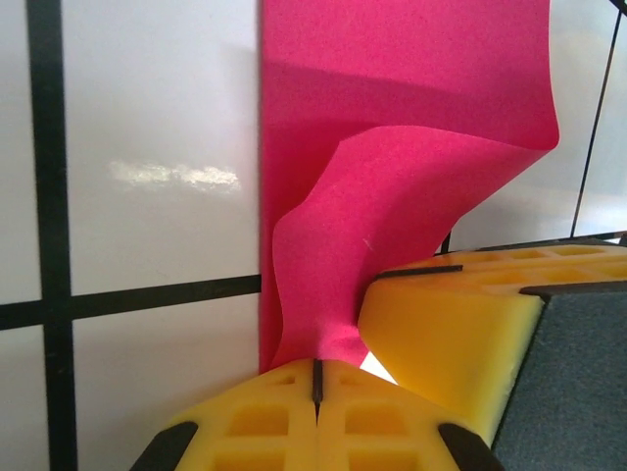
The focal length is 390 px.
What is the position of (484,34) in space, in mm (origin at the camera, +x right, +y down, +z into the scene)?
(49, -58, 109)

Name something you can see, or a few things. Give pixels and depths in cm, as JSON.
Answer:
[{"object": "sheet", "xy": [393, 118], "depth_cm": 9.4}]

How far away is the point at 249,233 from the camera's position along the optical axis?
7.7 cm

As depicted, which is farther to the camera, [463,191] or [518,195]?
[518,195]

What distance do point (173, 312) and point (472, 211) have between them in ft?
0.316

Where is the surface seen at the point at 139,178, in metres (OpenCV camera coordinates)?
(-0.028, -0.010, 0.063)

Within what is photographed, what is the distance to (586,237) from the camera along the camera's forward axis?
19.1cm

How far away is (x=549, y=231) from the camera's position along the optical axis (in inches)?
6.39

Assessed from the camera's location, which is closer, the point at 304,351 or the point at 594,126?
the point at 304,351

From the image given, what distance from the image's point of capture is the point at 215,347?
0.256 feet

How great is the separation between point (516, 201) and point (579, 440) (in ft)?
0.300

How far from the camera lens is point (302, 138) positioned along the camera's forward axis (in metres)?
0.080

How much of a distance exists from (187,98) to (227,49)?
0.038 feet

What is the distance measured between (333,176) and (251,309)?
0.034 meters

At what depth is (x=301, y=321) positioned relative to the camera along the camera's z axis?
8.8cm

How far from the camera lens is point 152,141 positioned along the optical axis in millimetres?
63

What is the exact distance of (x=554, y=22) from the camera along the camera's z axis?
0.131 metres

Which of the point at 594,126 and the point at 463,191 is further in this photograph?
the point at 594,126
